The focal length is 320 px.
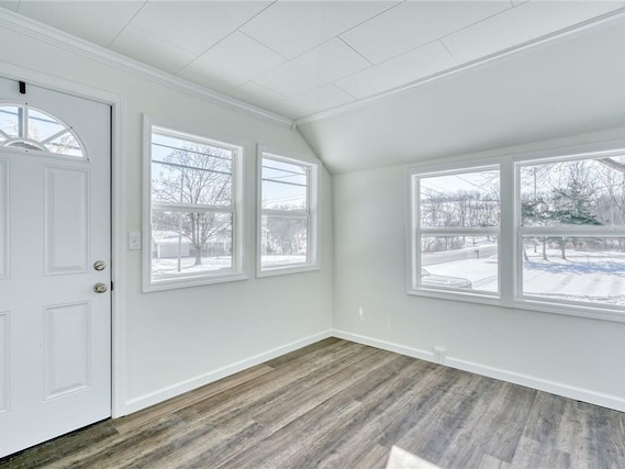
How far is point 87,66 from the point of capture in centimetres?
219

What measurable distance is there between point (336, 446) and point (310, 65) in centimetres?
258

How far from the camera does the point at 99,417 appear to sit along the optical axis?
2.26 meters

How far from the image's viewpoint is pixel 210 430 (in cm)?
217

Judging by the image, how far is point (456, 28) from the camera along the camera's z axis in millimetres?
1887

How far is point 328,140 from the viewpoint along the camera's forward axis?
11.7ft

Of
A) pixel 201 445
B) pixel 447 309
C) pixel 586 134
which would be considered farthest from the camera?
pixel 447 309

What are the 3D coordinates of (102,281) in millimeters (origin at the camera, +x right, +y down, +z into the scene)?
(-1441, 325, 2273)

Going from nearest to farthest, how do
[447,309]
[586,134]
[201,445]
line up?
1. [201,445]
2. [586,134]
3. [447,309]

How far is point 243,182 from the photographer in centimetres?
307

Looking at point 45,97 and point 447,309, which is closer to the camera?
point 45,97

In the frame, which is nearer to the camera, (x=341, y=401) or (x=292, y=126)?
(x=341, y=401)

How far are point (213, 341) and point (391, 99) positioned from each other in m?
2.64

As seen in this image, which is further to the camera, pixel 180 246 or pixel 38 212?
pixel 180 246

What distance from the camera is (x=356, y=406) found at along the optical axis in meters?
2.44

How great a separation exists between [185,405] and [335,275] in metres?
2.22

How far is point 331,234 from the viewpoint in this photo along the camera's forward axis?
4.12 m

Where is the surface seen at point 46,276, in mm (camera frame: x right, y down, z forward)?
(-1652, 259, 2067)

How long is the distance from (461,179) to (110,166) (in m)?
3.05

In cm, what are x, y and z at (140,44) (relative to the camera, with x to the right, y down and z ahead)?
(-113, -125, 216)

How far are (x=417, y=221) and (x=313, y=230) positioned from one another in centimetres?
122

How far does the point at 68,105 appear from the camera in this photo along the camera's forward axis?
7.01 ft

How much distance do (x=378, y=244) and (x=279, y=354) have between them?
1.63m
